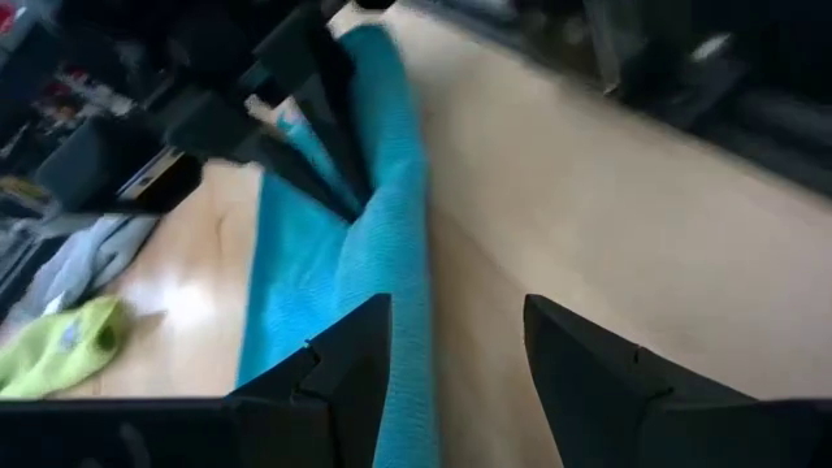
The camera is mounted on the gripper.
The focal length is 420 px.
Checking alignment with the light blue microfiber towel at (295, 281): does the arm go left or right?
In the photo, the light blue microfiber towel at (295, 281) is found to the left of the gripper.
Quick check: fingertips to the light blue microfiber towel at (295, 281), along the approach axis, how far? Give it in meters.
Moving straight along its axis, the tool tip reaches the level of the light blue microfiber towel at (295, 281) after 0.08 meters.
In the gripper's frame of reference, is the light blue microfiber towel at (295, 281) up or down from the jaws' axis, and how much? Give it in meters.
The gripper's vertical error to the light blue microfiber towel at (295, 281), expressed in its own frame, is 0.03 meters down.
